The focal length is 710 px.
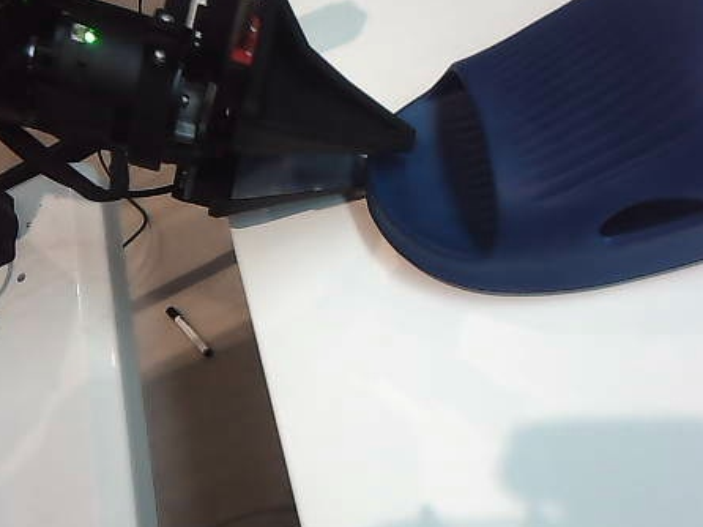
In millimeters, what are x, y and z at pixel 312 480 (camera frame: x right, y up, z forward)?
(-16, -89, 291)

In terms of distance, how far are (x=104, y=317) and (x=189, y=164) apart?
139mm

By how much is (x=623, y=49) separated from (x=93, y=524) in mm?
293

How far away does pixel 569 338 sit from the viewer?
28.7 cm

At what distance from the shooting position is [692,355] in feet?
0.882

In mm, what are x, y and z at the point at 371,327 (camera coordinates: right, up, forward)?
(9, -28, 319)

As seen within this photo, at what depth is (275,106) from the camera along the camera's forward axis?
27.0cm

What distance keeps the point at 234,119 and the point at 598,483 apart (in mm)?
183

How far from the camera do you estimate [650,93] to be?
0.253 metres

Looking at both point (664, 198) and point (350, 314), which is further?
point (350, 314)

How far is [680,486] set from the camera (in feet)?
0.813

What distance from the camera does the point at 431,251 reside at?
0.302m

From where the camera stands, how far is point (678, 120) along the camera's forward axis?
24.7cm

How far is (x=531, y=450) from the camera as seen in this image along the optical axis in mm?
269

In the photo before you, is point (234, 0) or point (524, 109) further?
point (524, 109)

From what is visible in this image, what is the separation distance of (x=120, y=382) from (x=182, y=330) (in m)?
1.060

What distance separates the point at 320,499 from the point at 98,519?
0.112 metres

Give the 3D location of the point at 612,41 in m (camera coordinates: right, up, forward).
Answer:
(0.092, 0.078, 0.267)

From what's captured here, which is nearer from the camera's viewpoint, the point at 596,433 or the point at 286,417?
the point at 596,433

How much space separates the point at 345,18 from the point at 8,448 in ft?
1.002

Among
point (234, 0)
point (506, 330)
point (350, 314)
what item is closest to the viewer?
point (234, 0)

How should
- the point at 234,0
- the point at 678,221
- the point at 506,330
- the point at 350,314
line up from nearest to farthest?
the point at 234,0 → the point at 678,221 → the point at 506,330 → the point at 350,314

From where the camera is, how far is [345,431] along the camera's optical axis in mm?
297
